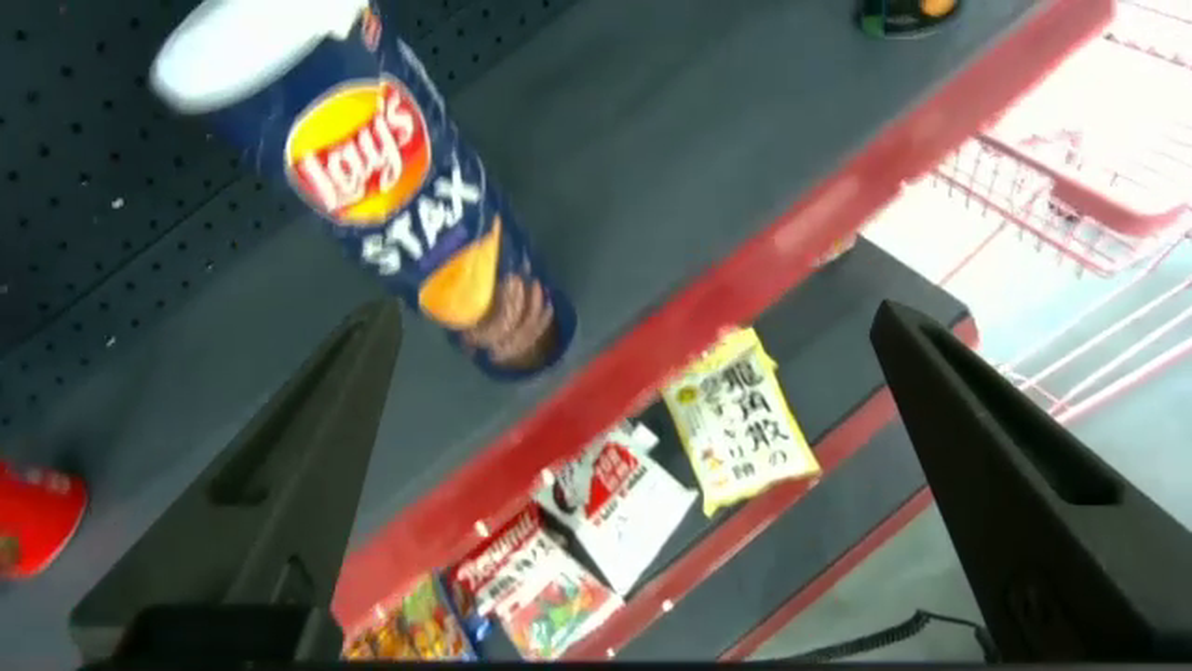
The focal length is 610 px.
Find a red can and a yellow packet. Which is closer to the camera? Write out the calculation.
Red can: pixel (43, 494), depth ≈ 39.7 cm
Yellow packet: pixel (742, 438), depth ≈ 68.8 cm
Compare the depths: 39.7 < 68.8
Answer: red can
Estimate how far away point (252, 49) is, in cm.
16.9
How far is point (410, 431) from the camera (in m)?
0.35
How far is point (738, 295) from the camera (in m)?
0.34
